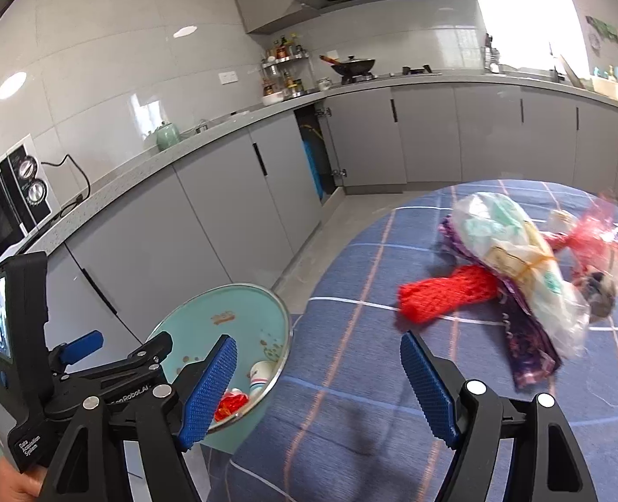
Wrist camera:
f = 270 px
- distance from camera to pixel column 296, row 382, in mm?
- 187 millimeters.
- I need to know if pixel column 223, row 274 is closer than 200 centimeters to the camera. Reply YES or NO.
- YES.
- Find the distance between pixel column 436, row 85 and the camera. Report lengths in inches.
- 47.1 inches.
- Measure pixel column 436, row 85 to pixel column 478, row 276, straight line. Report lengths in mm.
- 1508 millimeters.
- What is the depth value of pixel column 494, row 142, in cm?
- 123.5 centimeters.
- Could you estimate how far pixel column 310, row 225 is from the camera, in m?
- 1.452 meters.
